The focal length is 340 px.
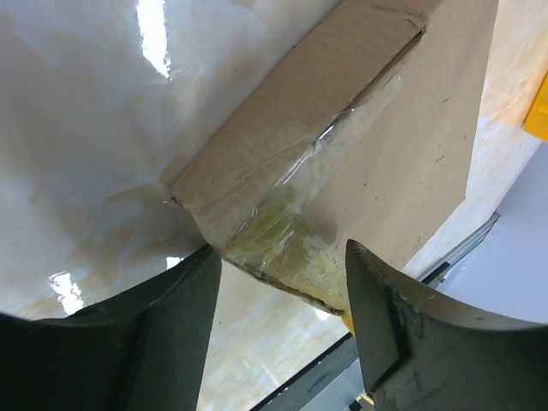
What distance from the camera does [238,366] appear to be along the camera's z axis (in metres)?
0.25

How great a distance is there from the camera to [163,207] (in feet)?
0.39

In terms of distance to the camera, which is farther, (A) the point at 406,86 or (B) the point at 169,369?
(A) the point at 406,86

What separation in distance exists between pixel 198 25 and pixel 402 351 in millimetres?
97

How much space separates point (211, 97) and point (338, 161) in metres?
0.05

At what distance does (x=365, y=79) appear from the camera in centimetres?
10.0

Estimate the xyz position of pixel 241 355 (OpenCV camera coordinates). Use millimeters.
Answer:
(-27, 109, 242)

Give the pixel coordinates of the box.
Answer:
[368, 154]

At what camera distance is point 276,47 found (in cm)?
11.0

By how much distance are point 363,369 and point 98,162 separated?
10.5 cm

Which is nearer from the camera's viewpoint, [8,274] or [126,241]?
[8,274]

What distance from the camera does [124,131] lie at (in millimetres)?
94

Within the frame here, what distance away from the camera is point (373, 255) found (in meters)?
0.12

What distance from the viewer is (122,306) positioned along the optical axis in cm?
7.7

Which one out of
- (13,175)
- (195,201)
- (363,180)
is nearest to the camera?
(13,175)

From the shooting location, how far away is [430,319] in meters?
0.06

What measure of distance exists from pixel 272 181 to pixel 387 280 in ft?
0.14

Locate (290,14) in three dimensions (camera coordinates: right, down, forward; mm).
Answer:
(4, -62, 107)
